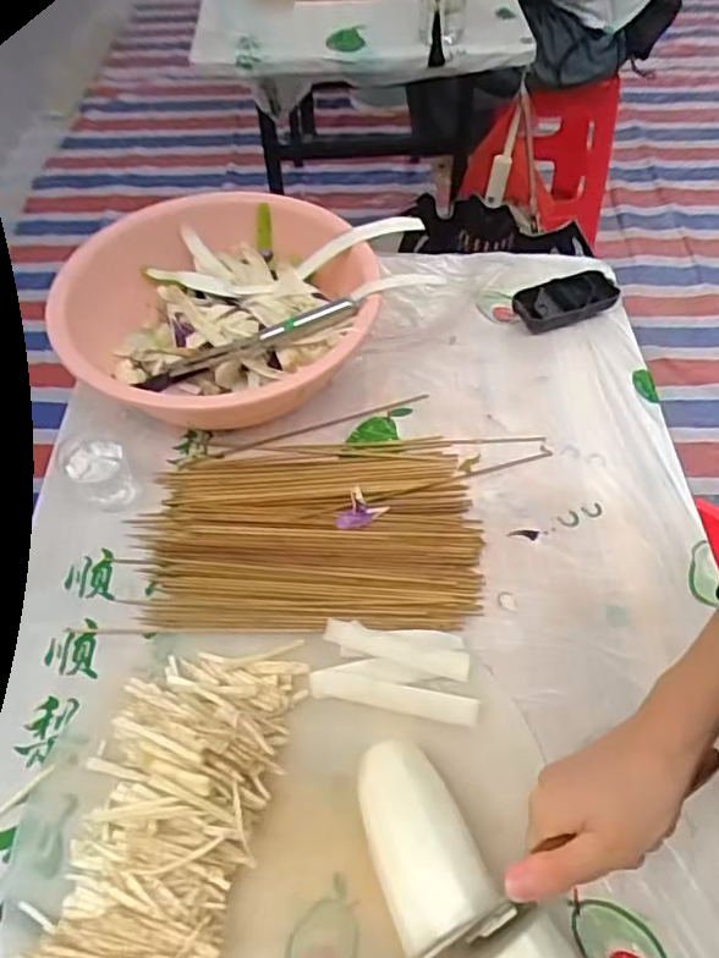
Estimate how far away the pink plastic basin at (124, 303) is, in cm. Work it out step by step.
Edges: (44, 311), (378, 311)
True span ≈ 31.9 cm
Apparent span = 378 - 44 = 334 px
Focal length ≈ 690 px
Distance from the camera = focal length * true span / apparent span = 690 * 31.9 / 334 = 65.9 cm
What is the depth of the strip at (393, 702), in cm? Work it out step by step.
Edges: (309, 680), (478, 713)
True span ≈ 12.4 cm
Apparent span = sqrt((478 - 309)^2 + (713 - 680)^2) = 172 px
Distance from the camera = focal length * true span / apparent span = 690 * 12.4 / 172 = 49.7 cm
